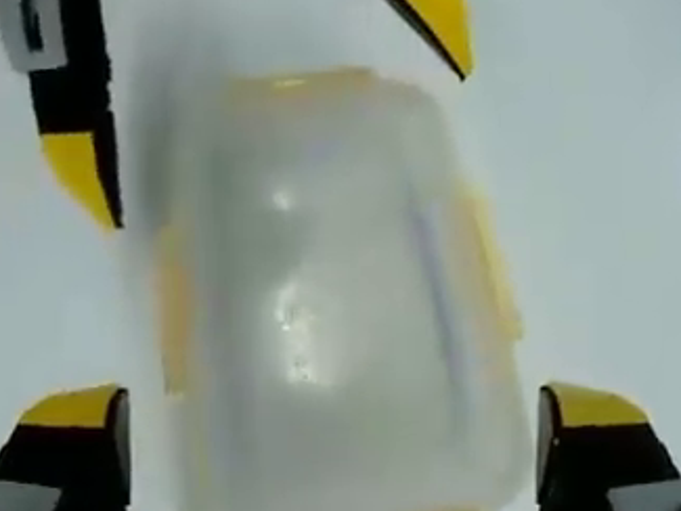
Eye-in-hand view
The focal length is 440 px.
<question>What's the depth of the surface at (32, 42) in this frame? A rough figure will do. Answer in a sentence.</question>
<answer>I'd say 0.11 m.</answer>
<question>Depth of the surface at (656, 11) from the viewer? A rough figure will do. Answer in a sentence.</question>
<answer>The camera is 0.33 m from the surface at (656, 11).</answer>
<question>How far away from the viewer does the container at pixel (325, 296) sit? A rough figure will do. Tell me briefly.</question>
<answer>0.22 m from the camera.</answer>
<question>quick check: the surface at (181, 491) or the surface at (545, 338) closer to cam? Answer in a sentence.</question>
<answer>That's the surface at (181, 491).</answer>
